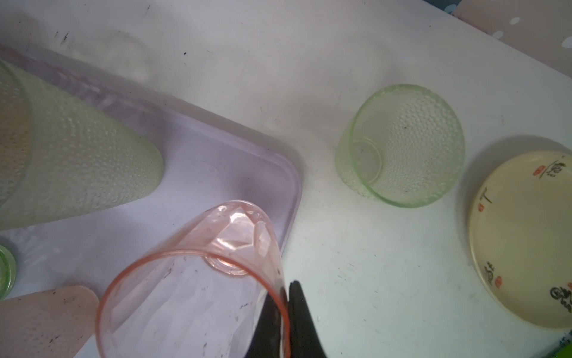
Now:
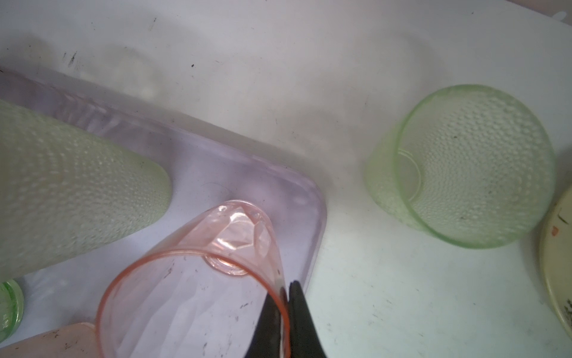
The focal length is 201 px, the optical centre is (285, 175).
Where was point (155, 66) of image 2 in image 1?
[148, 51]
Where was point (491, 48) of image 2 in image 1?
[444, 56]
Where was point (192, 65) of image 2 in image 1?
[184, 53]
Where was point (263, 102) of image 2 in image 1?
[250, 91]
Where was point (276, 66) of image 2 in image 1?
[262, 59]
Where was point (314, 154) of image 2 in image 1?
[294, 139]
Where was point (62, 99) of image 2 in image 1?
[54, 76]
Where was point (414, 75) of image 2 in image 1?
[381, 75]
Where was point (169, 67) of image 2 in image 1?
[162, 53]
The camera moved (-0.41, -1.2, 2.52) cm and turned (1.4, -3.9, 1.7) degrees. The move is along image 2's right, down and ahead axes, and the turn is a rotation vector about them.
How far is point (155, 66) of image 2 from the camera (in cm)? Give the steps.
Match in image 1: (148, 51)
Lens distortion: small, but non-square pixels can throw off triangulation
Depth by eye: about 19.3 cm
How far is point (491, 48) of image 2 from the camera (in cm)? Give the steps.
Match in image 1: (444, 56)
Lens distortion: small, but non-square pixels can throw off triangulation
Depth by eye: about 17.6 cm
